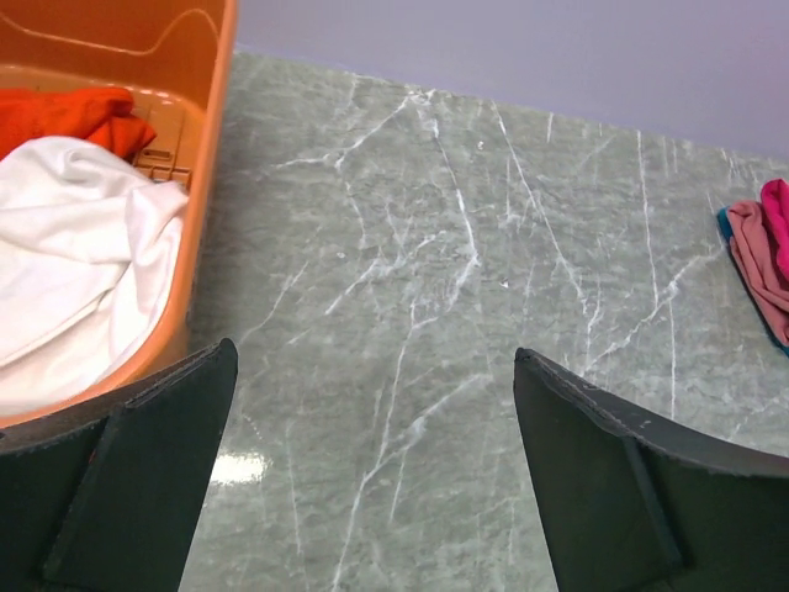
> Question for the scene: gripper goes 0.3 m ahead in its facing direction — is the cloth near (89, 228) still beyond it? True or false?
False
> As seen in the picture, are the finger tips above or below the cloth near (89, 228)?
Below
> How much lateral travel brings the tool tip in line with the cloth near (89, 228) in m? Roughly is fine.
0.20 m left
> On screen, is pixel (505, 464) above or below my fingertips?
Below
